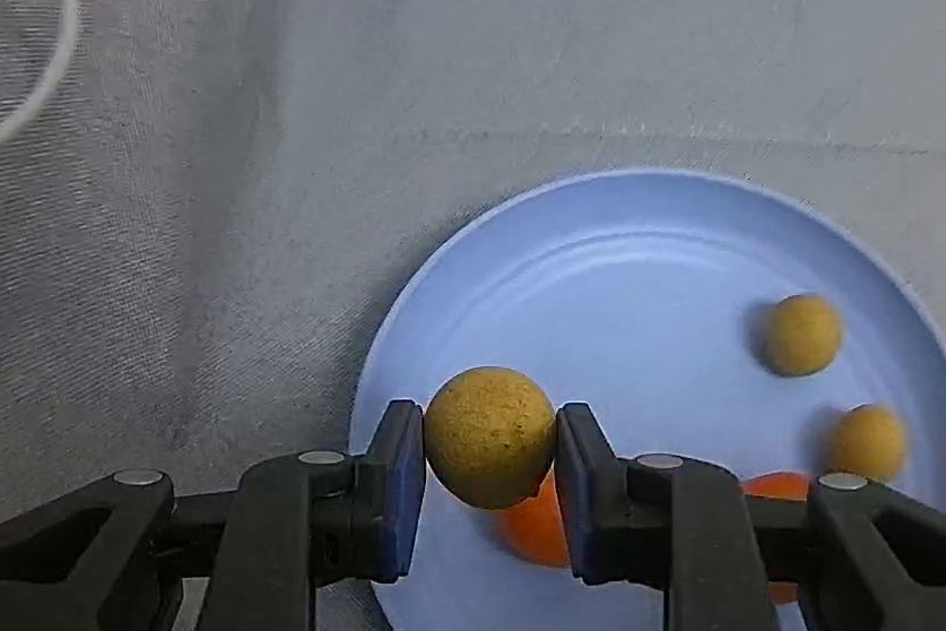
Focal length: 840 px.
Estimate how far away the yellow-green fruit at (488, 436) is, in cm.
14.8
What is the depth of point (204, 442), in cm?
21.5
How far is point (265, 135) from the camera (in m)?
0.287
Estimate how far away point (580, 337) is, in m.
0.265
